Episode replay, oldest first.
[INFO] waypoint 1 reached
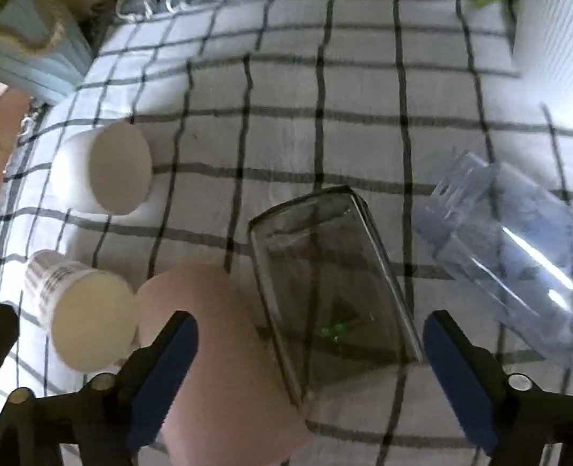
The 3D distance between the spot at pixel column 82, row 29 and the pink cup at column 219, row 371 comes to 18in.
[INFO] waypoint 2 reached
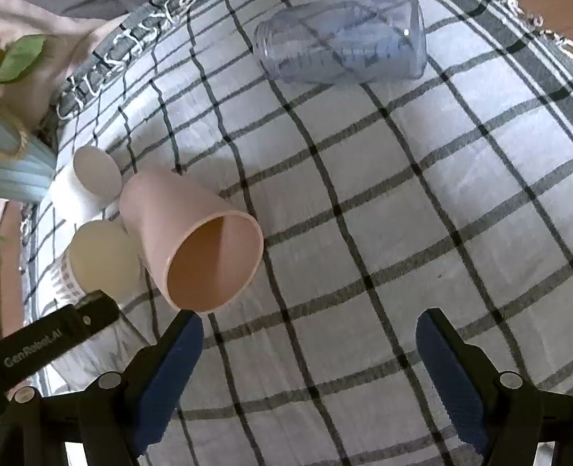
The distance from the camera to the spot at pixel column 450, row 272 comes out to 7in.
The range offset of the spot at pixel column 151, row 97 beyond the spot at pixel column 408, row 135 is 6in.
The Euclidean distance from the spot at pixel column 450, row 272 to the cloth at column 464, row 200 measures 2in.
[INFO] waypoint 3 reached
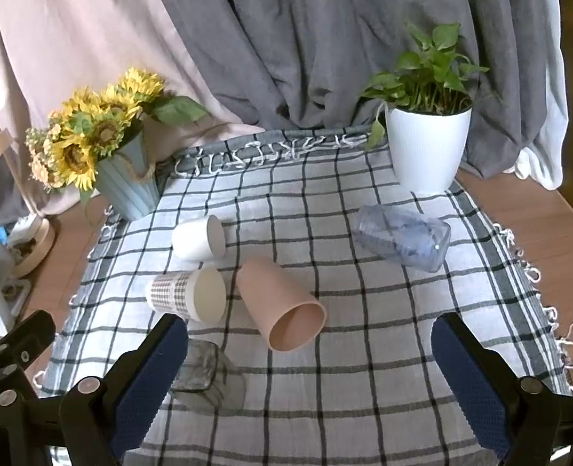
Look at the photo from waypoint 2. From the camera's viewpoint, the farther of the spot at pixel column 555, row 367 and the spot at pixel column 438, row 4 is the spot at pixel column 438, row 4.
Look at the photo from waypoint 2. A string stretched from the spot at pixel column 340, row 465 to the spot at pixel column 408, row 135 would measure 9in.
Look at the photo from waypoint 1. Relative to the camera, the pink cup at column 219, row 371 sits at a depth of 5in.
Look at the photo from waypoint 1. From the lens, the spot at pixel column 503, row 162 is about 7in away.
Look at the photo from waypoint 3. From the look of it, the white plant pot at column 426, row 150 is 18in from the camera.
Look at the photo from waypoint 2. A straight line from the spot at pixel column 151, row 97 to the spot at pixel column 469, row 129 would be 14in long.
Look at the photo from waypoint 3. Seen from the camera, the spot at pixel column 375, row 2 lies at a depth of 18in.
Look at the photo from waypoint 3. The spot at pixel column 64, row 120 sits 17in from the camera.
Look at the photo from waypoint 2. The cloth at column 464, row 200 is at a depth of 7in.
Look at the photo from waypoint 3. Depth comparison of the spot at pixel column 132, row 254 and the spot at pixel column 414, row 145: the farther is the spot at pixel column 132, row 254.
